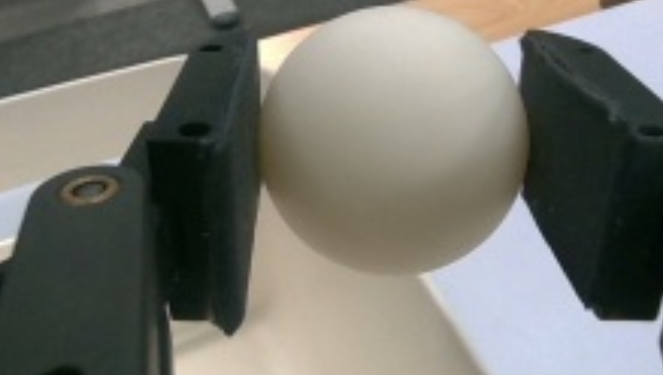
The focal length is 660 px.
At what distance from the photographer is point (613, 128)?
83 millimetres

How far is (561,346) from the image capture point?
31.2 cm

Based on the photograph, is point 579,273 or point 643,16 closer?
point 579,273

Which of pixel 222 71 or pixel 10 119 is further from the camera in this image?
pixel 10 119

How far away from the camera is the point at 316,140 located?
4.13 inches

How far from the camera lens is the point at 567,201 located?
3.81 inches

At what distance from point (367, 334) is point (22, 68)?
4.988 feet

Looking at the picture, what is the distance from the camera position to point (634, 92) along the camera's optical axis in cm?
9.0

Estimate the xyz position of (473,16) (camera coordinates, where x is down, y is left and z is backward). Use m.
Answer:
(-0.142, -0.118, -0.532)

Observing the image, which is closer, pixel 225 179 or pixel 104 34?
pixel 225 179

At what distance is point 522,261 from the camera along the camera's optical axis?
34.4 centimetres

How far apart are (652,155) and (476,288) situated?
262 millimetres

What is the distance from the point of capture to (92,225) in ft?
0.235

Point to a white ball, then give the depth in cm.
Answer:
[395,140], 10.3 cm

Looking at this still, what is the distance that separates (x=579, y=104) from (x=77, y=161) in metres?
0.186

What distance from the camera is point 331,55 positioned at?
0.365 ft

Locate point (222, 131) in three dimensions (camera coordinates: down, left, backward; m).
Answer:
(-0.007, 0.014, -0.084)

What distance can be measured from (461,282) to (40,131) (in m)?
0.211
